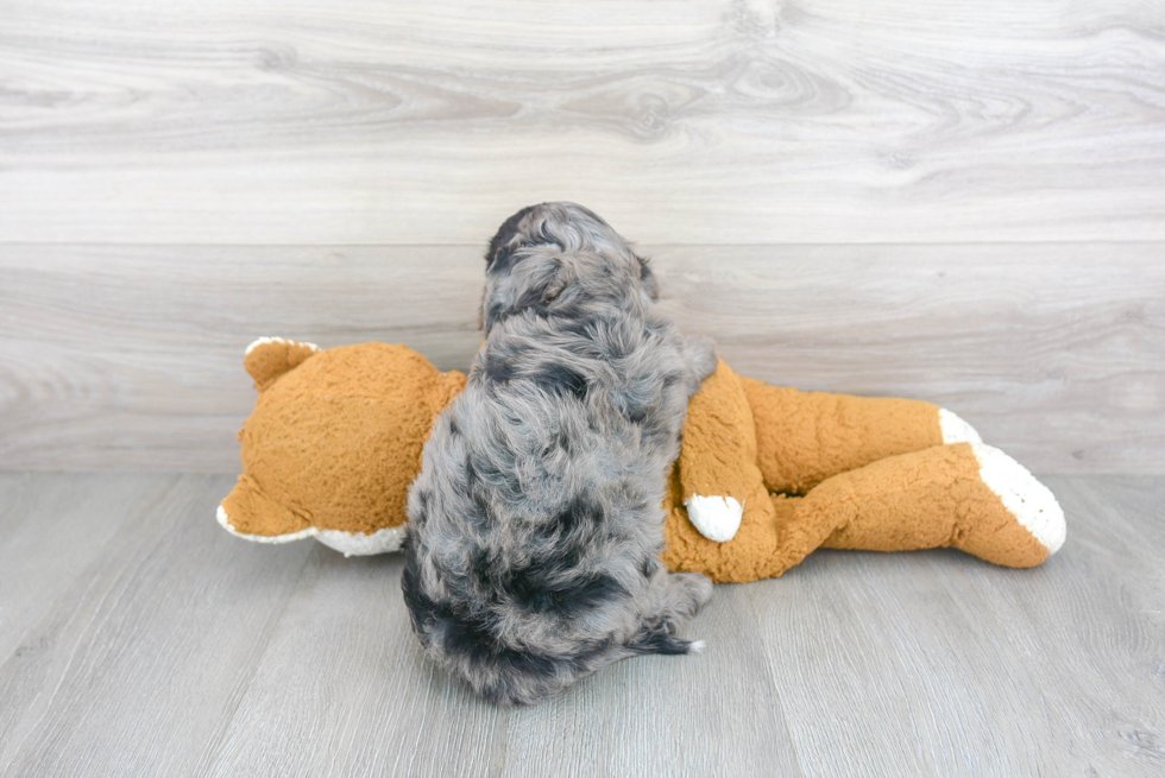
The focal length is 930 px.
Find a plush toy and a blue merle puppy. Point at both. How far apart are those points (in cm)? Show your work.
Plush toy: pixel (718, 475), depth: about 57.3 cm
Blue merle puppy: pixel (556, 470), depth: about 47.3 cm
Difference across the image: about 9.7 cm
Depth difference = 57.3 - 47.3 = 10.0 cm
Total distance = sqrt(difference across the image^2 + depth difference^2) = sqrt(9.7^2 + 10.0^2) = 13.9 cm
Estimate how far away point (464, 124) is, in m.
0.64
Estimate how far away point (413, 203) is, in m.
0.65
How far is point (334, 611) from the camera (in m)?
0.58
